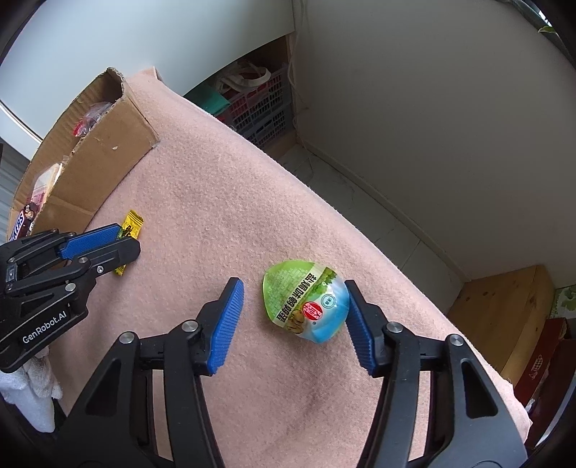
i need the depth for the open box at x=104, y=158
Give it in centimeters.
12.7cm.

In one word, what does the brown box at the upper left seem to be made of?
Cardboard

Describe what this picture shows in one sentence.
A black gripper reaches towards a small, rounded green item with a colourful print on a pinkish-brown surface, while another black gripper at the left holds a small yellow item near an open brown box.

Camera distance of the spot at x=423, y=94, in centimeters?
34.6cm.

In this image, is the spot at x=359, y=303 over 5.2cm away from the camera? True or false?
True.

